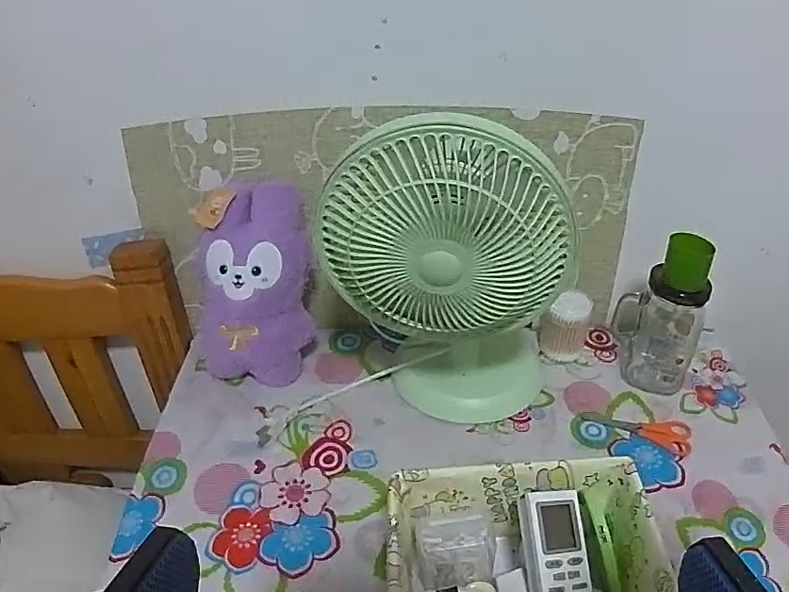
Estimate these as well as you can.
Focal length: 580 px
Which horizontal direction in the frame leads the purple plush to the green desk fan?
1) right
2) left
1) right
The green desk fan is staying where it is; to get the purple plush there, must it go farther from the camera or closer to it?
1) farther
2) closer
2) closer
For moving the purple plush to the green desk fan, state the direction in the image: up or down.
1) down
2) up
2) up
